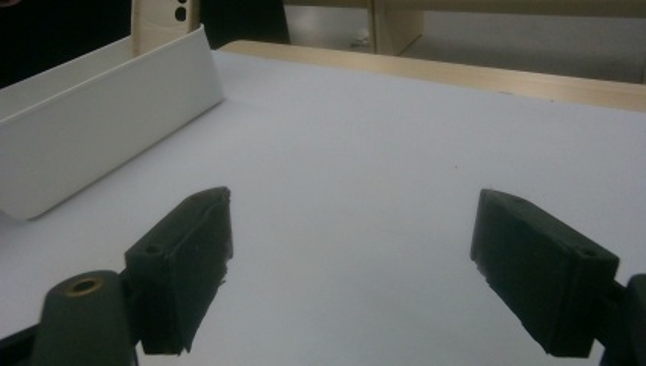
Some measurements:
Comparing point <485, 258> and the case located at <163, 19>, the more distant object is the case located at <163, 19>.
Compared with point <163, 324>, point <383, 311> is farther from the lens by 13.5 cm.
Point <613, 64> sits 153.9 cm from the camera.
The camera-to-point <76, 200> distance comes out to 33.6 cm.
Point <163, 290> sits 6.3 cm from the camera.
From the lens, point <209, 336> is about 20.8 cm away.
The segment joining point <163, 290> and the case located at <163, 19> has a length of 43.9 cm.
